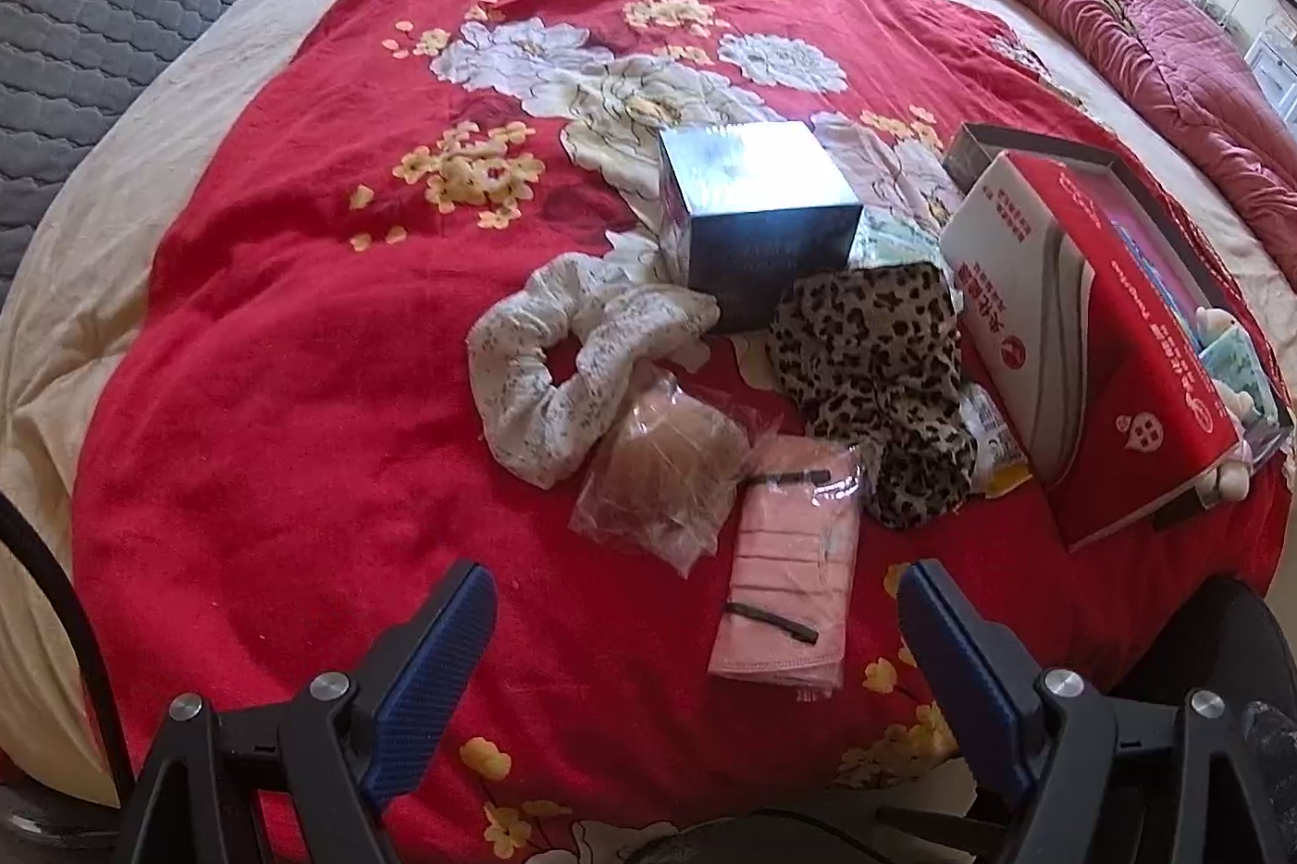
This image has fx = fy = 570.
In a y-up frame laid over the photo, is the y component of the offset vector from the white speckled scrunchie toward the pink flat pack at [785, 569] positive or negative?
negative
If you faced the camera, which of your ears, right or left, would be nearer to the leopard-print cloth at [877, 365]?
left
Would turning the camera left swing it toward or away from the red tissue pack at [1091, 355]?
away from
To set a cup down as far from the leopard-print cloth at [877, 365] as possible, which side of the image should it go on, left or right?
left
